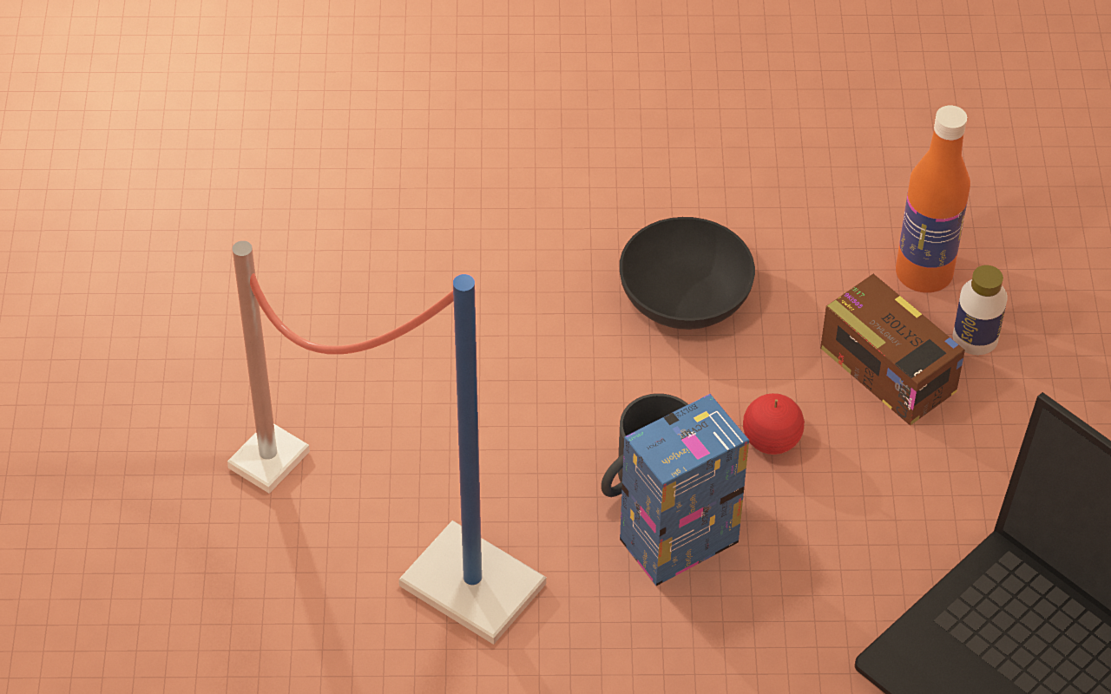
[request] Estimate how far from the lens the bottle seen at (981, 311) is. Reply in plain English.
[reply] The range from the camera to the bottle seen at (981, 311) is 2.69 metres.
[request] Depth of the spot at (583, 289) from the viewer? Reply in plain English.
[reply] From the lens, the spot at (583, 289) is about 2.80 metres away.
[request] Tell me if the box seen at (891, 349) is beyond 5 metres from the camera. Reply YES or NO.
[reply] NO
